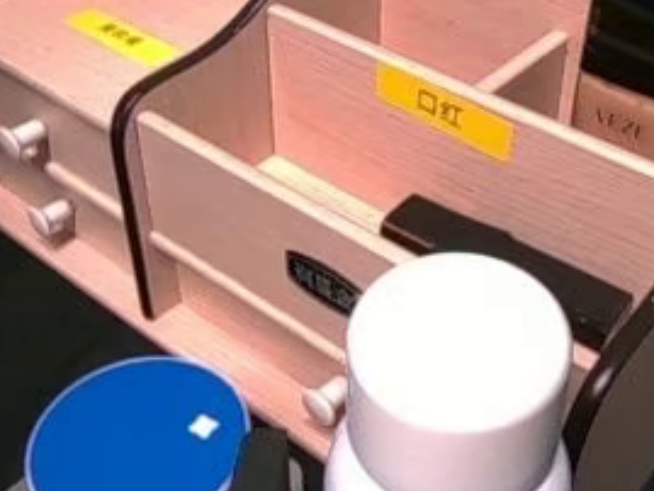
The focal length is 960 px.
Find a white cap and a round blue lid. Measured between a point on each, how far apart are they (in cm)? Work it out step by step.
White cap: pixel (458, 336), depth ≈ 15.0 cm
Round blue lid: pixel (134, 450), depth ≈ 23.3 cm
Gap across the image ≈ 8.9 cm
Depth gap = 23.3 - 15.0 = 8.3 cm
Straight-line distance = sqrt(gap across the image^2 + depth gap^2) = sqrt(8.9^2 + 8.3^2) = 12.2 cm
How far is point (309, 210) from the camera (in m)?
0.255
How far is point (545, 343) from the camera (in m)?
0.149
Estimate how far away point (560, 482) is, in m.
0.163
